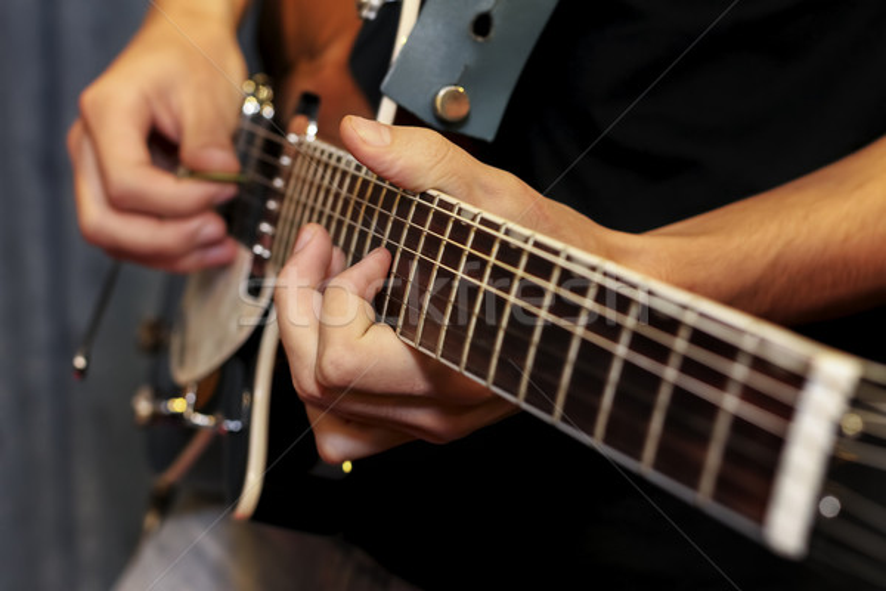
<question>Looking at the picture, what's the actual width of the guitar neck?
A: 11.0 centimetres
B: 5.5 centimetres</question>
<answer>B</answer>
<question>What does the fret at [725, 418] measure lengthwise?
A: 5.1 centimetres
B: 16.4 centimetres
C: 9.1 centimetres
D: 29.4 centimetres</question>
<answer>A</answer>
